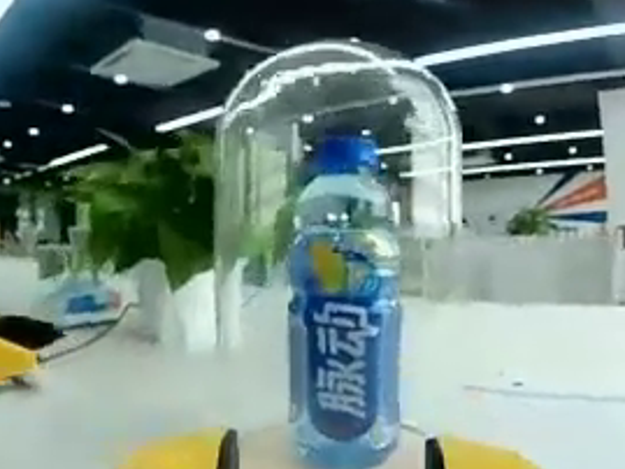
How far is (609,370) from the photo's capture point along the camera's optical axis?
1.571ft

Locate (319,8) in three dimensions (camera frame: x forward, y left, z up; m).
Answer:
(3.597, -0.044, 1.781)

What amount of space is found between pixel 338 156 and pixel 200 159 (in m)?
0.394

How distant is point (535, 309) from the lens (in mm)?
967

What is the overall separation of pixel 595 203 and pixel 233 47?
395.2cm

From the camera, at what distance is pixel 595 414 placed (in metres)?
0.362

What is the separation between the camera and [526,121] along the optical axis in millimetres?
4924

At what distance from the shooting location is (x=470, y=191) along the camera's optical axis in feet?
16.384

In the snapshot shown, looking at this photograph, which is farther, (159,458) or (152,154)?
(152,154)

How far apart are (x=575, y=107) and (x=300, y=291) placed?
549.6 centimetres

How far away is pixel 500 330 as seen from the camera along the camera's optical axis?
778mm

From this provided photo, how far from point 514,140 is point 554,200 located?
0.785 meters

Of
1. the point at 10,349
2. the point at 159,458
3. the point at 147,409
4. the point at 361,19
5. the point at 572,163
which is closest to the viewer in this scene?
the point at 159,458

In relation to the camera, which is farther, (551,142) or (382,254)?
(551,142)

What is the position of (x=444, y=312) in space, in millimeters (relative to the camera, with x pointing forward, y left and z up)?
(1041, -287, -172)

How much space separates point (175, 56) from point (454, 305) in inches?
142.40

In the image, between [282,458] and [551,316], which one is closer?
[282,458]

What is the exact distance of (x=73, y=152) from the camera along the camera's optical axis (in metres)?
4.916

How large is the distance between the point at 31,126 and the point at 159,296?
5182 millimetres

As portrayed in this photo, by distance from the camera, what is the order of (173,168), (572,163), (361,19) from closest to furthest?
(173,168)
(361,19)
(572,163)

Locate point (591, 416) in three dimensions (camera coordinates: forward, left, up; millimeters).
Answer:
(359, -239, -163)

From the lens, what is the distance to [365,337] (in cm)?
27.9

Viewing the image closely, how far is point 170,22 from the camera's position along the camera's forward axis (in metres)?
3.689
